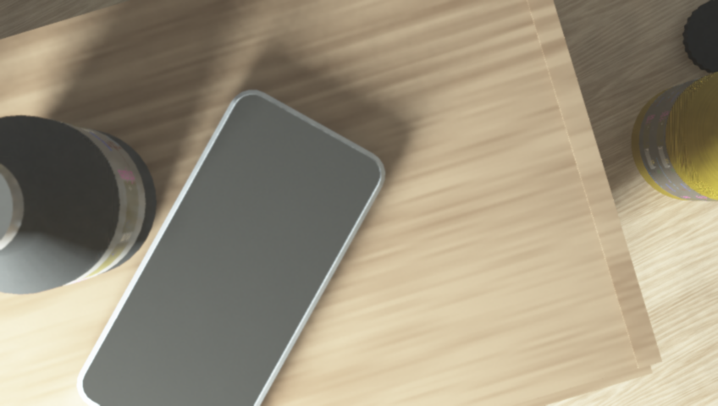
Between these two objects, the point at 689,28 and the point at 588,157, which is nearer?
the point at 588,157

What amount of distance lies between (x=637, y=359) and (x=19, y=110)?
0.27 meters

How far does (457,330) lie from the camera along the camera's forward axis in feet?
2.46

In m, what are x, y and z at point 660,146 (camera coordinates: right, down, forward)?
(0.206, -0.038, 1.250)

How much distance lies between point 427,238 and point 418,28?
8.6cm

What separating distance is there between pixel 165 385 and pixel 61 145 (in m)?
0.17

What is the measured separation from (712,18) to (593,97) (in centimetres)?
10.5

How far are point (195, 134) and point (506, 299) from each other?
0.472 feet

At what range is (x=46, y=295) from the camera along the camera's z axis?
2.456ft

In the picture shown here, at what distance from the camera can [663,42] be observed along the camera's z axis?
1.38 meters

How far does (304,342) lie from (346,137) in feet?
0.28

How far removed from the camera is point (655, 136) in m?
1.27

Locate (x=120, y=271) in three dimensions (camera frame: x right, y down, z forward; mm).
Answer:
(-97, 28, 748)

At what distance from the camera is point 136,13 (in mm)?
748

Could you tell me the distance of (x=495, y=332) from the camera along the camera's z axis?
749 mm

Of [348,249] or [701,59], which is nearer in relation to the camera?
[348,249]

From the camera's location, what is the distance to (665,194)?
4.499 feet

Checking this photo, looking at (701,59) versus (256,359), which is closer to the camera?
(256,359)

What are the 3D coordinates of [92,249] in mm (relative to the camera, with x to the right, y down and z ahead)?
(-88, 16, 607)

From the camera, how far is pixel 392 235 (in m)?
0.75

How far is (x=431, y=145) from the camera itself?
0.75 meters
